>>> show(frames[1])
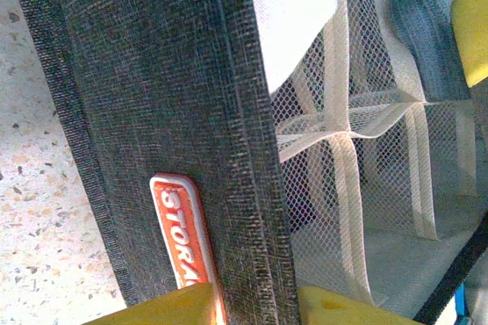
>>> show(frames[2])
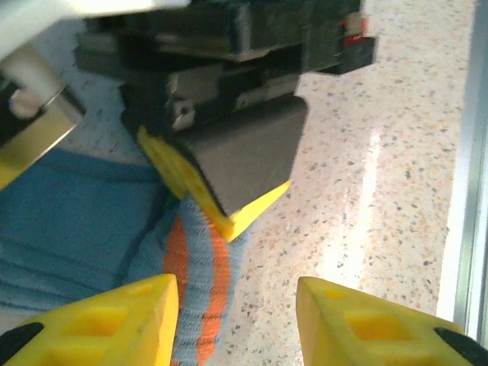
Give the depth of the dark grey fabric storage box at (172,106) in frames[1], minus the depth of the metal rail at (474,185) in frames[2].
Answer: -11.5 cm
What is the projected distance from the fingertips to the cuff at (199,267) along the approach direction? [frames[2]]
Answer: 3.4 cm
